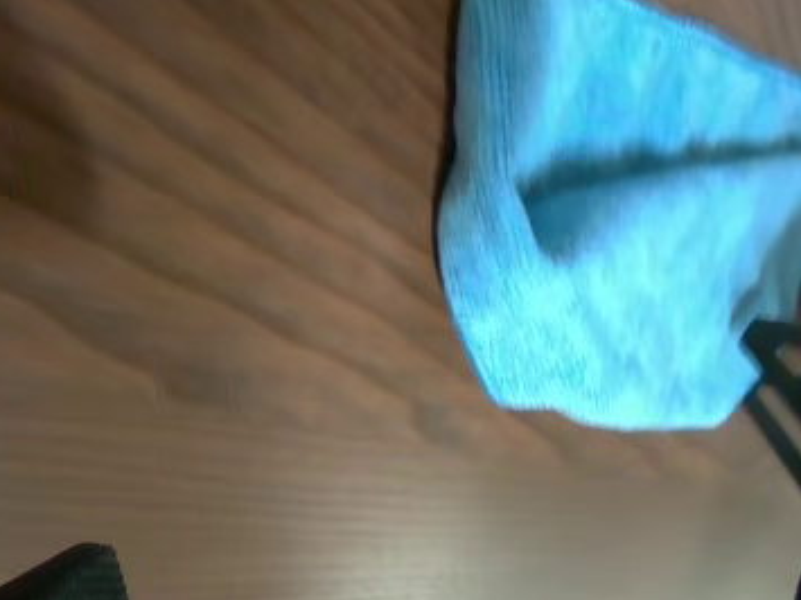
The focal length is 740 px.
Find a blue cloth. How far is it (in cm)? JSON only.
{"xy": [655, 188], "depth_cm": 25.3}
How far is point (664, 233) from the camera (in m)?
0.265
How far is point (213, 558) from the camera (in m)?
0.184
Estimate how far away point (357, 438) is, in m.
0.207
